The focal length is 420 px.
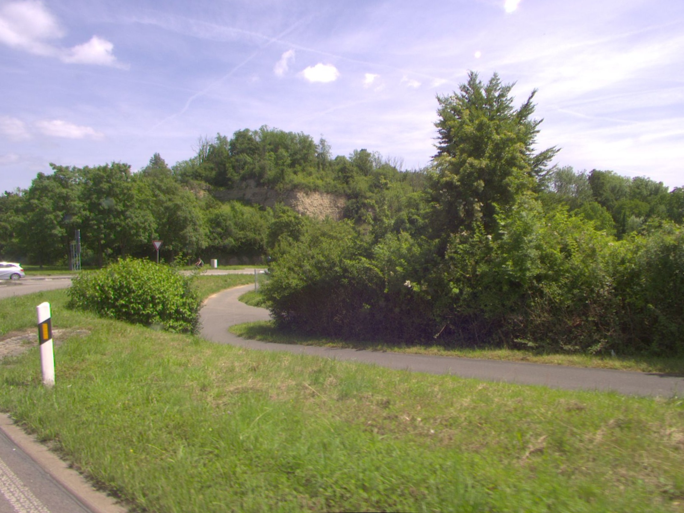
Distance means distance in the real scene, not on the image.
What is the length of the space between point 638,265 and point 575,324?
2042mm

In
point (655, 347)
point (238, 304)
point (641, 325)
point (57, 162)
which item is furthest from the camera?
point (57, 162)

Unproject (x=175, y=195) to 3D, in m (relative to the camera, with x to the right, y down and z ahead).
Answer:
(-23.10, -8.20, 60.31)

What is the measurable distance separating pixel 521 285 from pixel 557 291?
1210 mm

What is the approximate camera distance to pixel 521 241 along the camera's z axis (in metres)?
12.3

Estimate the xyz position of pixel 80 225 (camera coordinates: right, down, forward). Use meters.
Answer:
(-34.39, -3.91, 57.85)

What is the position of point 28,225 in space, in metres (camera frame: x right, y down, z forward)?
(-36.13, -3.34, 50.97)

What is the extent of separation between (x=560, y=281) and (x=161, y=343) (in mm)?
9434

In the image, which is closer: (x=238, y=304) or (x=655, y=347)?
(x=655, y=347)

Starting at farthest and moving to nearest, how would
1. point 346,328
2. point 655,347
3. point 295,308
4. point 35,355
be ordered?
1. point 295,308
2. point 346,328
3. point 655,347
4. point 35,355

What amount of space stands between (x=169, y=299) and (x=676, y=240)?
12.1 m

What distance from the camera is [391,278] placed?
13595 millimetres

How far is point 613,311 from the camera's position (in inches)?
372

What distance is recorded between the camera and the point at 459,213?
40.8ft

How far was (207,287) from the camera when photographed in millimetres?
36462

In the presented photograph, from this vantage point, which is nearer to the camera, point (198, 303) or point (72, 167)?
point (198, 303)

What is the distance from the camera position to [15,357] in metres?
6.91

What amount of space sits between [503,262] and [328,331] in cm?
705

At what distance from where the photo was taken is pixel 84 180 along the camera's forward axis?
55.9 metres

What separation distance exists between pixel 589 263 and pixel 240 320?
18.8m

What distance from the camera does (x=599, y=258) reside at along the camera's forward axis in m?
9.60

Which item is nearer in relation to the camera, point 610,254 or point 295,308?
point 610,254

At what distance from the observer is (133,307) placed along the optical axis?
10.8 metres
